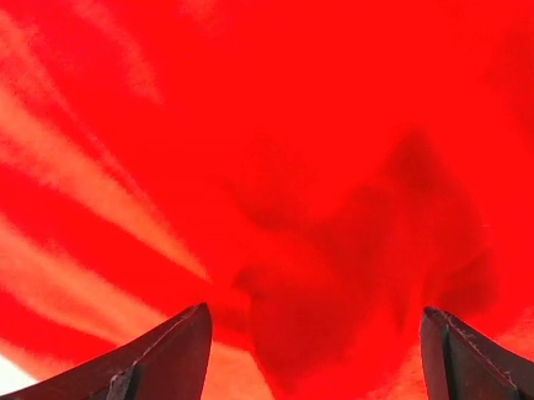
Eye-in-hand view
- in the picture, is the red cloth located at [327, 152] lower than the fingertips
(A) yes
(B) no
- B
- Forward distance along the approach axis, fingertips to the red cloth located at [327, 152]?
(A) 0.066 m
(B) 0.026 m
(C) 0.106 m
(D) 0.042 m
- B
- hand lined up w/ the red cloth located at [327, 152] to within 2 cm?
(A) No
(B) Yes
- A
